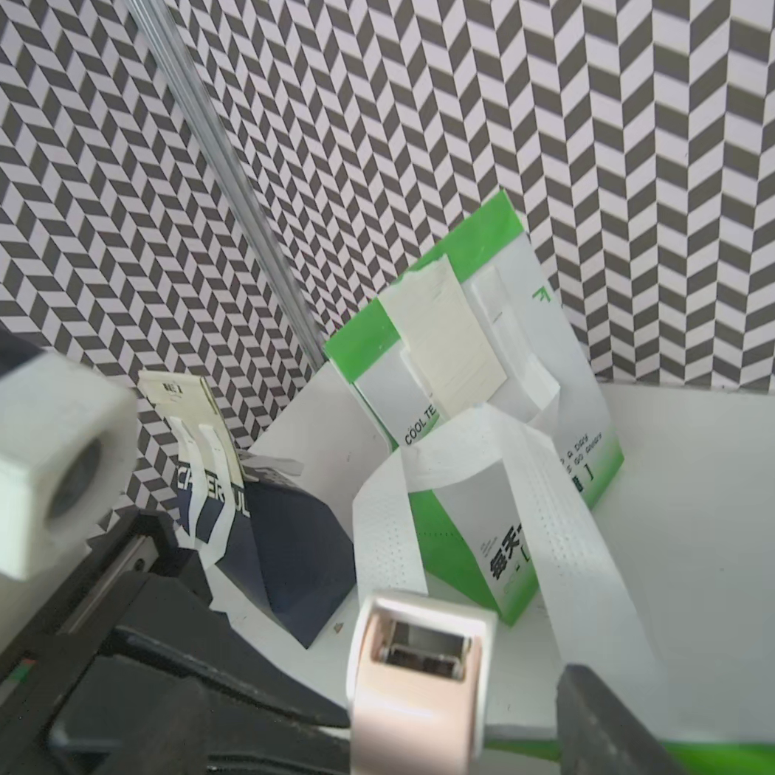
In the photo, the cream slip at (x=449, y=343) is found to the right of the gripper.
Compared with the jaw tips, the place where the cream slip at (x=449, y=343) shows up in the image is higher.
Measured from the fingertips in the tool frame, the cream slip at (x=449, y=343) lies 7.1 cm to the right, 3.6 cm down and 30.1 cm forward.
